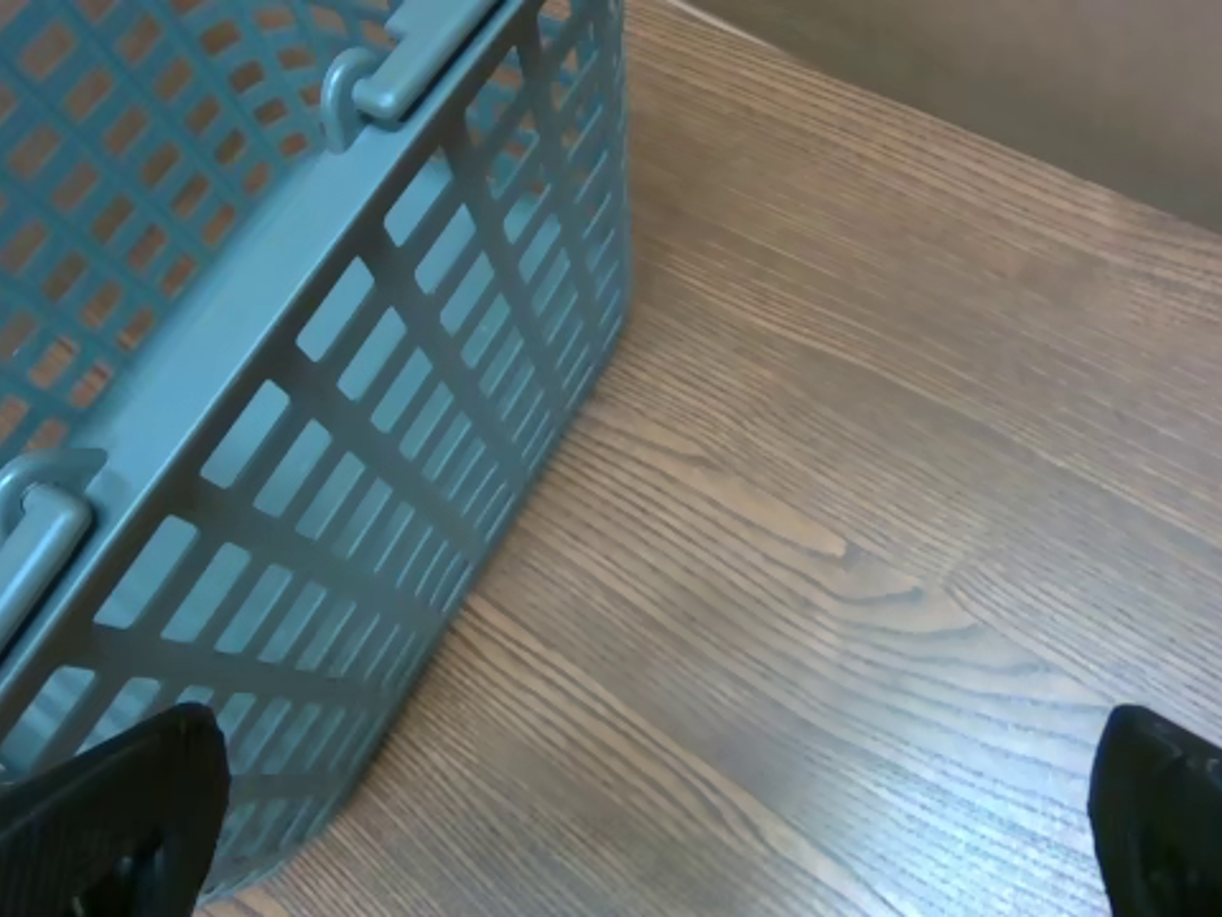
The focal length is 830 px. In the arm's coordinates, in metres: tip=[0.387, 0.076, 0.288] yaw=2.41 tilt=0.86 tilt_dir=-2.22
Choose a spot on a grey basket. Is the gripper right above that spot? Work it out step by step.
Grey basket: at (220, 548)
Going straight down, the gripper lands at: (700, 798)
Error right in the picture ≈ -0.110 m
Error up in the picture ≈ 0.051 m
Picture right, in the arm's axes = (cos(yaw), sin(yaw)) = (cos(2.41), sin(2.41)) = (-0.744, 0.668)
Picture up, in the arm's axes = (-sin(yaw), cos(yaw)) = (-0.668, -0.744)
Move = error right × picture right + error up × picture up = -0.110 × (-0.744, 0.668) + 0.051 × (-0.668, -0.744) = (0.048, -0.111) m
Goal = tip + move = (0.387, 0.076) + (0.048, -0.111) = (0.435, -0.035) m
Distance to move = √(0.048² + (-0.111)²) = 0.121 m
Lined up (within 0.02 m)? 0.121 ≥ 0.02, so no
